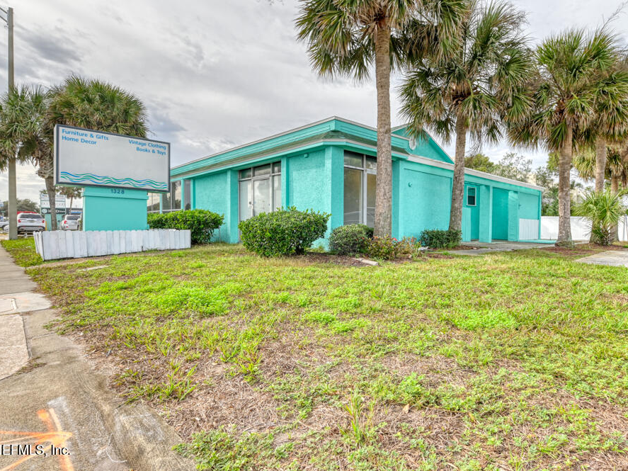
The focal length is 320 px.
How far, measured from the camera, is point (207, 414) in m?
1.91

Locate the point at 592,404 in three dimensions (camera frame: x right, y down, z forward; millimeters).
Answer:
(1655, 1005, 1985)

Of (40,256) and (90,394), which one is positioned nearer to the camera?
(90,394)

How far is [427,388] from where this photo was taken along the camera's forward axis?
2125 millimetres

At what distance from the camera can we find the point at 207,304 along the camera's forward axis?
12.9ft

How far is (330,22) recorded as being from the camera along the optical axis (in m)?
7.85

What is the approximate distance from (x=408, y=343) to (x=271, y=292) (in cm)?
218

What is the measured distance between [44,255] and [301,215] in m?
6.85

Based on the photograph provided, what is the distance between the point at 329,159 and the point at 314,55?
3.06 metres

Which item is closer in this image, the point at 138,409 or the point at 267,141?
the point at 138,409

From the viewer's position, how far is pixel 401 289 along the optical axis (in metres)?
4.71

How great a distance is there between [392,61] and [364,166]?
323 centimetres

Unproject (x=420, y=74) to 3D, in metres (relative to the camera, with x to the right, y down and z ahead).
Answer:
(3.64, -5.50, 11.16)

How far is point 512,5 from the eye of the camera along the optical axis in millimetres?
10312

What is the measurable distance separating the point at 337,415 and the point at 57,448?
1.50 m

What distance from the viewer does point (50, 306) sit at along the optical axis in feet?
13.7

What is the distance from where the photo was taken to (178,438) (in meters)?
1.72

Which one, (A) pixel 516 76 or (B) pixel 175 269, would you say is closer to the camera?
(B) pixel 175 269

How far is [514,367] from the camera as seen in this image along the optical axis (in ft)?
8.03

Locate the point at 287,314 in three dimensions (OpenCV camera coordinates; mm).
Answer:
(-310, 889, 3625)

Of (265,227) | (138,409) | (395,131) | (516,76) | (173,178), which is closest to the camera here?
(138,409)

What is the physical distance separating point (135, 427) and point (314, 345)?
1442 millimetres

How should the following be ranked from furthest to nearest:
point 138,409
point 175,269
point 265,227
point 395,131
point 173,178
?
1. point 173,178
2. point 395,131
3. point 265,227
4. point 175,269
5. point 138,409
